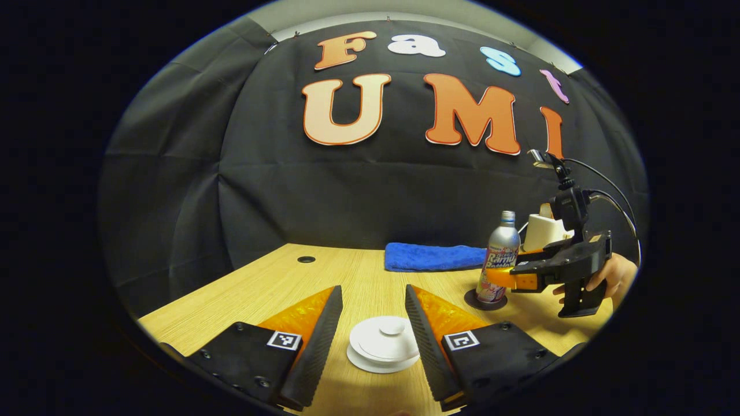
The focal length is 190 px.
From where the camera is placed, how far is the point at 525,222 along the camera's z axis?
0.542 metres

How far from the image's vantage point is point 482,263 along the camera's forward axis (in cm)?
44.1

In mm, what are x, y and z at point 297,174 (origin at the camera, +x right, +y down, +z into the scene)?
(-254, -153, 596)

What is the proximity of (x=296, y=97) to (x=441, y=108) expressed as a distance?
535 millimetres

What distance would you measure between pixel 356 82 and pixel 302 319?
738 mm

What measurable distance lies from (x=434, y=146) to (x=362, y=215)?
0.349 meters

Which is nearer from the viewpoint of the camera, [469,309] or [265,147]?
[469,309]

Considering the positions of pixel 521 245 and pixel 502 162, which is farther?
pixel 521 245

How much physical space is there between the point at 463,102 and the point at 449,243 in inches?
22.27

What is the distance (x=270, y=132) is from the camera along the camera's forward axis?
565 millimetres

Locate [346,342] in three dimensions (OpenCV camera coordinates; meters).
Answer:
(-0.035, 0.208, 0.198)

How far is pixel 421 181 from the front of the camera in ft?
1.864

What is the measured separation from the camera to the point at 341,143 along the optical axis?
56.8 centimetres

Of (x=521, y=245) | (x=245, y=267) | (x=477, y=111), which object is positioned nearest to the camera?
(x=245, y=267)

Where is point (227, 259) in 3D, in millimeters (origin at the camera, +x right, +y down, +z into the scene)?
(-563, 206, 547)

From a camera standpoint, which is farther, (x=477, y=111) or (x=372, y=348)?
(x=477, y=111)

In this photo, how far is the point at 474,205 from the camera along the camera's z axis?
55.6 centimetres

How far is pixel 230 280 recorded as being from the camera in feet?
0.999

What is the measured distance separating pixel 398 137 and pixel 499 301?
0.575 m

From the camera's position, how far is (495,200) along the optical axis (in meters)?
0.538

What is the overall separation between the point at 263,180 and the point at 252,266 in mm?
350

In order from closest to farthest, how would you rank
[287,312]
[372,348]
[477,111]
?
[287,312] < [372,348] < [477,111]

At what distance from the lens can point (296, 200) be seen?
614mm
